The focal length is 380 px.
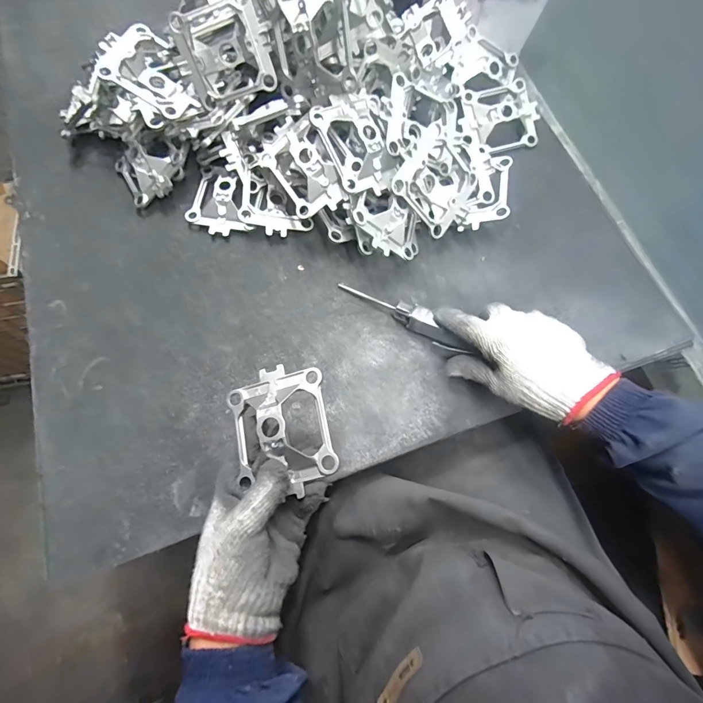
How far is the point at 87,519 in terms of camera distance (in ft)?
1.35

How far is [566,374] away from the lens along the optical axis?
35.7 centimetres

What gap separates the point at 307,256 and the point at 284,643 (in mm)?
435

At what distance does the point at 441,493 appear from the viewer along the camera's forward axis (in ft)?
1.38

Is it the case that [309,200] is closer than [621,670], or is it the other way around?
[621,670]

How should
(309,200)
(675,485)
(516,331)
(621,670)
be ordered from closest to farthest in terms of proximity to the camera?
(621,670) < (675,485) < (516,331) < (309,200)

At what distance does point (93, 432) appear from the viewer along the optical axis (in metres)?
0.44

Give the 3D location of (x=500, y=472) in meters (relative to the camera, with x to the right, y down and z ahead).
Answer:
(0.180, 0.147, 0.464)

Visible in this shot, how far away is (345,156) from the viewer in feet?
1.49

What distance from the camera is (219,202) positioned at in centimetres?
51.3

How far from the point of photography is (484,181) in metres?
0.52

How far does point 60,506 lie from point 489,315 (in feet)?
1.66

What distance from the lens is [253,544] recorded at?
308 mm

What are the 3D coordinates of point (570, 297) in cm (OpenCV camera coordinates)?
(28.3, -7.0, 49.6)

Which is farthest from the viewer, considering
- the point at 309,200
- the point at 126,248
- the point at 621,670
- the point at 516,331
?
the point at 126,248

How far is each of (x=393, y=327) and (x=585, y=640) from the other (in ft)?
1.12

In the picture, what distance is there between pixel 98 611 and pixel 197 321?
1025mm

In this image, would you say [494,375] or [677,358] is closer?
[494,375]

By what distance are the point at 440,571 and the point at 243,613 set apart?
0.618 feet

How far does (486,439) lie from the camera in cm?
48.5

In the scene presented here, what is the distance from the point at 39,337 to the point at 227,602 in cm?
39.9

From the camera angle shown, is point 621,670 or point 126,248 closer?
point 621,670

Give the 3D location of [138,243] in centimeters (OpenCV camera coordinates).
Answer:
(-28.6, -14.5, 51.5)
